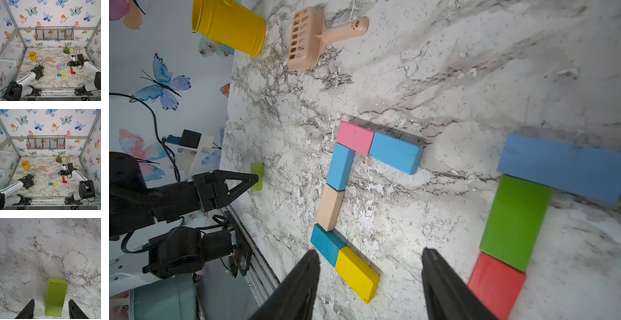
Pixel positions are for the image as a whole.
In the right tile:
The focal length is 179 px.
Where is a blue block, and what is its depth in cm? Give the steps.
Pixel: (562, 171)
Edge pixels: (557, 188), (566, 143)
Span in pixels = sqrt((566 - 557)^2 + (188 - 143)^2) = 46 px
Physical span: about 2.9 cm
Distance from the camera = focal length * physical span / span in pixels = 179 * 2.9 / 46 = 11.3 cm
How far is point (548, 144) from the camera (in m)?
0.124
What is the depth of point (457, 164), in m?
0.171
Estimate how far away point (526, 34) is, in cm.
14.3
